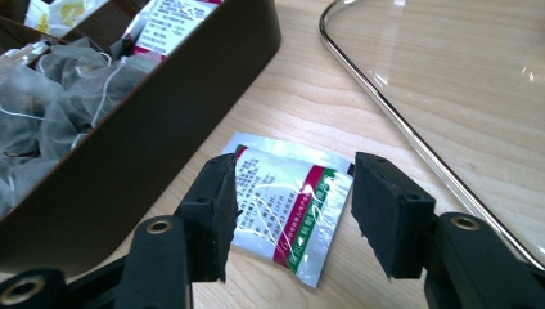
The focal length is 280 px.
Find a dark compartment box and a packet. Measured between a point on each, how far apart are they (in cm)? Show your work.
Dark compartment box: at (68, 224), depth: about 13.3 cm
Packet: at (293, 179), depth: about 15.2 cm
Offset across the image: about 11.1 cm
Depth offset = 15.2 - 13.3 = 1.9 cm
Distance = sqrt(offset across the image^2 + depth offset^2) = sqrt(11.1^2 + 1.9^2) = 11.3 cm
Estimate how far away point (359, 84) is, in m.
0.19
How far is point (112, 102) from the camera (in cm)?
15.8
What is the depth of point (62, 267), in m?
0.14
